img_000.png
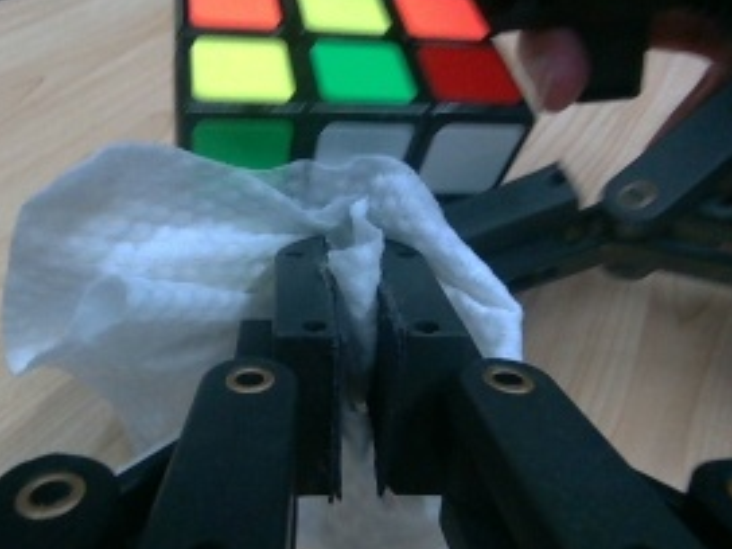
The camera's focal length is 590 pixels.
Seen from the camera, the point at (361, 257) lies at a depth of 95 mm.
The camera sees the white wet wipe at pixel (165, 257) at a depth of 101 mm.
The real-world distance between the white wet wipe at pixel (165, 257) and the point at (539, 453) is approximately 69 mm.
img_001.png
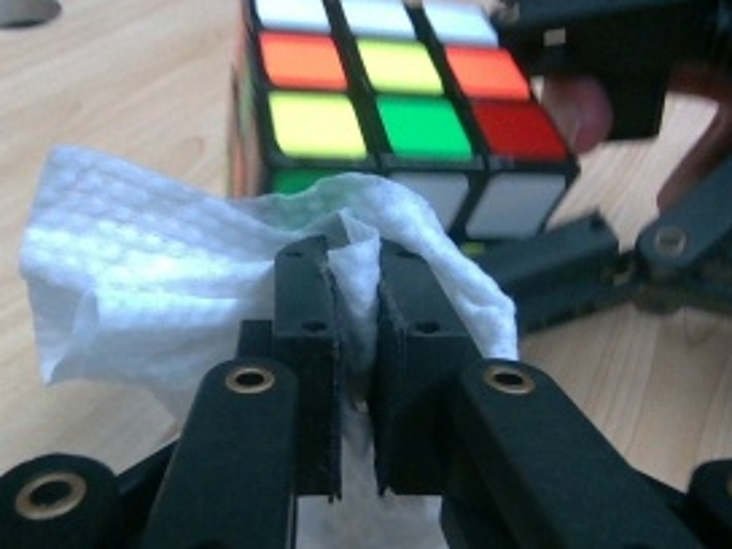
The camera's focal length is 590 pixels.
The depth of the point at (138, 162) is 252 mm.
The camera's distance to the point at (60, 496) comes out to 57 mm.
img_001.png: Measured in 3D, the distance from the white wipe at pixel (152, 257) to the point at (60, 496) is 61 mm.
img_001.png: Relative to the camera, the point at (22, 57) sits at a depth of 293 mm.
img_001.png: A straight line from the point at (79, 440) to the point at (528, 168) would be 145 mm long.
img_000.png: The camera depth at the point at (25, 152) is 223 mm.
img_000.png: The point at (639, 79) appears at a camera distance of 161 mm.
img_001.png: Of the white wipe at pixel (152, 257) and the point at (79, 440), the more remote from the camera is the point at (79, 440).
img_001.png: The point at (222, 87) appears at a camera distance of 303 mm.
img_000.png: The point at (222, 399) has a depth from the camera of 67 mm.
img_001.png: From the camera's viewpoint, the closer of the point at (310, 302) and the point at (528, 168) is the point at (310, 302).
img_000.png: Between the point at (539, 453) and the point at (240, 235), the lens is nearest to the point at (539, 453).
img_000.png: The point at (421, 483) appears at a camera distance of 82 mm.
